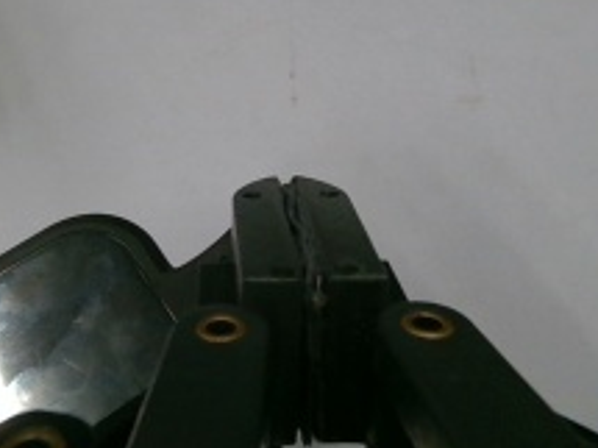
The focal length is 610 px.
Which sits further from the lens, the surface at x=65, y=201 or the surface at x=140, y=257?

surface at x=65, y=201

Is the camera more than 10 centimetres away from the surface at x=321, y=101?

Yes.

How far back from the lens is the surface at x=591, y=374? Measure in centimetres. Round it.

20

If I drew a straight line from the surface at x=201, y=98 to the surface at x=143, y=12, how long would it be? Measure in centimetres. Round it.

7

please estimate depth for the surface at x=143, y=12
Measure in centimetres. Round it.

28

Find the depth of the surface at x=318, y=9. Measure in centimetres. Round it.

28

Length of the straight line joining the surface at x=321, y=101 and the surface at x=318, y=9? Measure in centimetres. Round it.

6

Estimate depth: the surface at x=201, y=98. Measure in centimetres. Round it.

26

